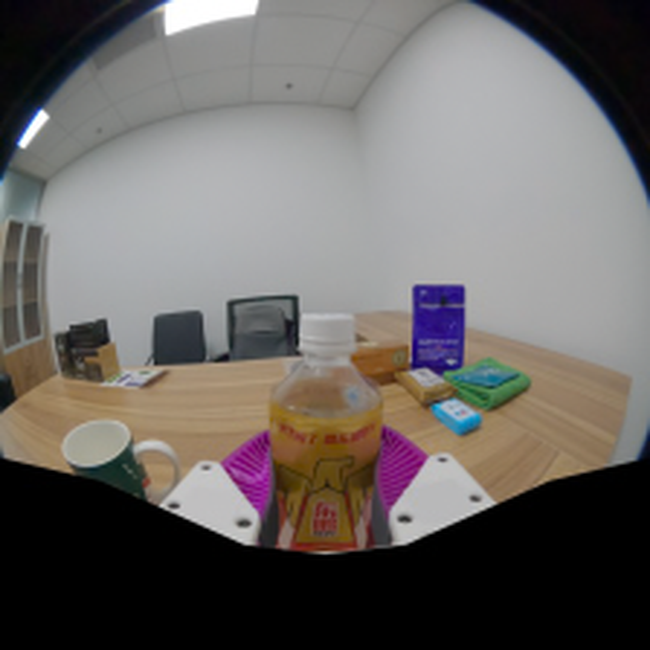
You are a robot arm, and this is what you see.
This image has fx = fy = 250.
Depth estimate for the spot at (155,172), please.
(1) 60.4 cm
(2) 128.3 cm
2
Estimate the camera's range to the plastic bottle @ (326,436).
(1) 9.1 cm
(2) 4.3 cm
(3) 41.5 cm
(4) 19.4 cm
1
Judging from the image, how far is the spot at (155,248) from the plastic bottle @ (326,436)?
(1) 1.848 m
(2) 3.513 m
1
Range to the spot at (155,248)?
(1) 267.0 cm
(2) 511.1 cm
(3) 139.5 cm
3
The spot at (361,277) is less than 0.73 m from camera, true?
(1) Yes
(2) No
2
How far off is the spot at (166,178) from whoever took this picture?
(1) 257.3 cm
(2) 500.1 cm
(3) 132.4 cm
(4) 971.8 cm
3
